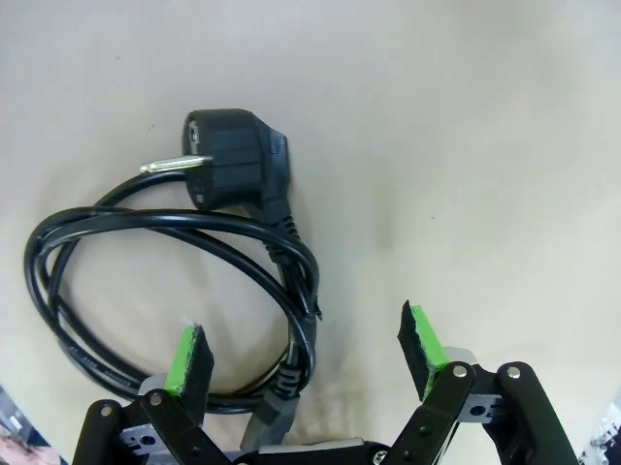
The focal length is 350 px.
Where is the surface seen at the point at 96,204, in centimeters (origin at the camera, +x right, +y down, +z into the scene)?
(-9.8, -1.5, 13.9)

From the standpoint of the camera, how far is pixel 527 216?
0.556 ft

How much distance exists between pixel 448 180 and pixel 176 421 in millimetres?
149

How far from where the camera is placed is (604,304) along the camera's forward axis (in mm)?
206

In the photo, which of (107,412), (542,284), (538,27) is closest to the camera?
(107,412)

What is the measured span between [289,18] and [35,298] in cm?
18.0

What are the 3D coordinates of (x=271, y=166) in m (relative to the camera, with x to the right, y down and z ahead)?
(-0.015, -0.027, 0.130)

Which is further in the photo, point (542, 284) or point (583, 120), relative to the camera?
point (542, 284)

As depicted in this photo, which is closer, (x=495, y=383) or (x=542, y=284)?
(x=495, y=383)

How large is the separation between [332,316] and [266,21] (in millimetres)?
146

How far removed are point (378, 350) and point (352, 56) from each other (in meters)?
0.155

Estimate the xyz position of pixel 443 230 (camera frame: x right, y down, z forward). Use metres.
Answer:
(0.066, -0.004, 0.168)

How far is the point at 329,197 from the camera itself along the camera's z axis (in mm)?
158

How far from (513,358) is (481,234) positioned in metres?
0.111

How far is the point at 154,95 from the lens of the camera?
0.134 m

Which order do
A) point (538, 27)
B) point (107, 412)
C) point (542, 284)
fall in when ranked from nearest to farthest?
1. point (107, 412)
2. point (538, 27)
3. point (542, 284)

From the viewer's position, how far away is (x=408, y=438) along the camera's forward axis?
0.071 m

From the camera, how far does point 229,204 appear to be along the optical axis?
0.126 m

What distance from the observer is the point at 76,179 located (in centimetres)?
14.3

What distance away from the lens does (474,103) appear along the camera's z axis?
145 mm

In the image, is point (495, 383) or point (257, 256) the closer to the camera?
point (495, 383)

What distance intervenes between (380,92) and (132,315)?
0.169m

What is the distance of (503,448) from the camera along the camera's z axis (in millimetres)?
82
